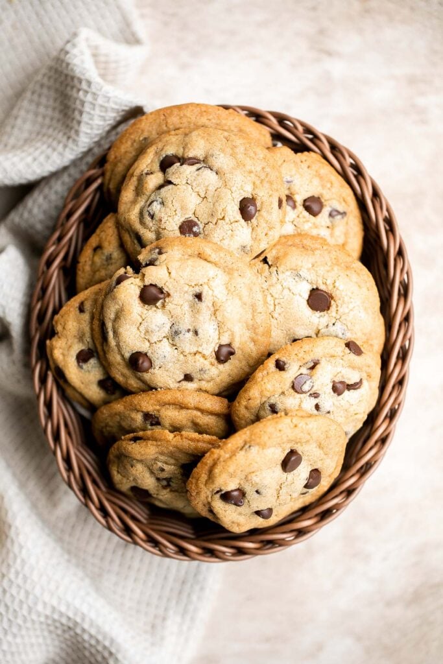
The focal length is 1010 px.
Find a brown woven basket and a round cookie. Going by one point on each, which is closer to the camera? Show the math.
Brown woven basket: pixel (80, 435), depth ≈ 52.9 cm
Round cookie: pixel (183, 319), depth ≈ 47.0 cm
Depths: 47.0 < 52.9
Answer: round cookie
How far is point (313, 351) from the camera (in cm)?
46.7
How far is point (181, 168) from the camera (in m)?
0.484
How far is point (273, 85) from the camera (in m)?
0.621
